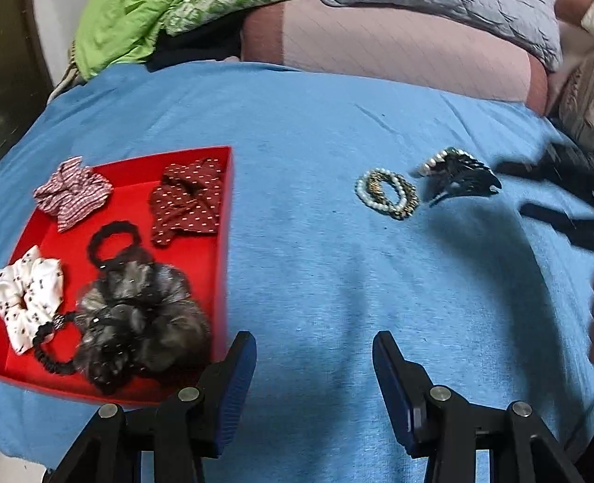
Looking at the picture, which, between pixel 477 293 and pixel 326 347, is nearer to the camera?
pixel 326 347

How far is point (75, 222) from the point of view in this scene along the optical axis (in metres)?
0.235

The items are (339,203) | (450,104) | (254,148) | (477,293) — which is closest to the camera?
(477,293)

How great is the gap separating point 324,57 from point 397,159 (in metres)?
0.374

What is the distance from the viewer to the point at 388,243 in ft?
0.778

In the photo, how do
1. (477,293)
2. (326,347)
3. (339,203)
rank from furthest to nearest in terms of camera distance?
(339,203)
(477,293)
(326,347)

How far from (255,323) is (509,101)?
0.779m

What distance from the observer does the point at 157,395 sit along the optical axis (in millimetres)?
148

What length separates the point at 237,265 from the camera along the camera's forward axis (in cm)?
22.1

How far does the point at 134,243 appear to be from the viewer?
225 millimetres

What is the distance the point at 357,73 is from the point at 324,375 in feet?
1.995

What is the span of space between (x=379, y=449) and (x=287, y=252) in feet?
0.524

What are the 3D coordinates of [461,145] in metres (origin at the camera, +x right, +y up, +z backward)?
(0.239, 0.147, -0.355)

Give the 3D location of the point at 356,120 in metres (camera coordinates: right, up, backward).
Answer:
(0.083, 0.175, -0.378)

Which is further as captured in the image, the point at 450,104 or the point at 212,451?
the point at 450,104

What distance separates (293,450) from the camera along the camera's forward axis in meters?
0.135

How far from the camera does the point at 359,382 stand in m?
0.161

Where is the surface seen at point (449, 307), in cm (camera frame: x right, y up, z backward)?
(11.8, -5.0, -19.6)

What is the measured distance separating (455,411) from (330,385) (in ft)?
0.373

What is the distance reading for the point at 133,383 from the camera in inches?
5.86

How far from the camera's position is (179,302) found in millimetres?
165

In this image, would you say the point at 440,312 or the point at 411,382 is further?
the point at 440,312

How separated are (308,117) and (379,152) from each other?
0.119 metres
